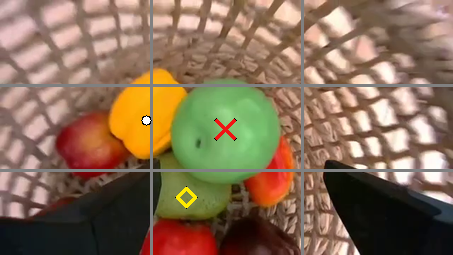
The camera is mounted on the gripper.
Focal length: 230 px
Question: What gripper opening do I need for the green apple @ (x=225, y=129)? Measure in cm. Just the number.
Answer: 8.2

